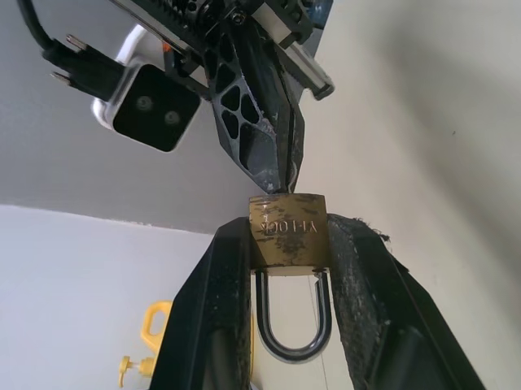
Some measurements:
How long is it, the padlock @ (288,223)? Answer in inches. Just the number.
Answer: 2.0
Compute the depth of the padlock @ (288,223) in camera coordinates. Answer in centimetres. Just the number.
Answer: 9.2
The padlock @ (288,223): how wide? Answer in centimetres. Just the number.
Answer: 2.1
